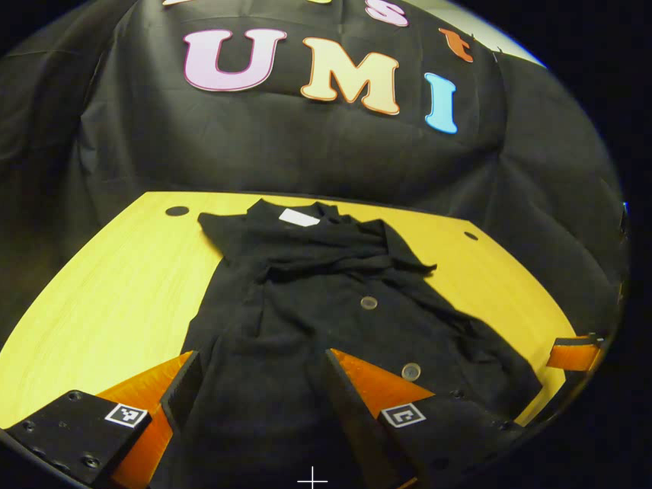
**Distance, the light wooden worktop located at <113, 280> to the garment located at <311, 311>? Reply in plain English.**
My estimate is 241 mm.

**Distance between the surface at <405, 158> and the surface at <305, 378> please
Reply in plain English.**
My estimate is 788 mm.

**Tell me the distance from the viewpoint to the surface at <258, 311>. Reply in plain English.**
About 212 mm from the camera.

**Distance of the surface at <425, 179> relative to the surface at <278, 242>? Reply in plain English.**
It's about 728 mm.

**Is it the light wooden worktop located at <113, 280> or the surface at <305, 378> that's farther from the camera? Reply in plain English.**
The light wooden worktop located at <113, 280> is further away.

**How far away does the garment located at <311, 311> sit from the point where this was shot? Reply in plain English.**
Close to 228 mm.

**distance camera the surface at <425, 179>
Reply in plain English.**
Its depth is about 811 mm.

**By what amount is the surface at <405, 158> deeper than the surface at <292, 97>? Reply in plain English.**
174 mm, approximately.

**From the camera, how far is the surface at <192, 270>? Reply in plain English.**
I'd say 262 mm.

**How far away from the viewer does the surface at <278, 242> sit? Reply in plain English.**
Depth: 290 mm.

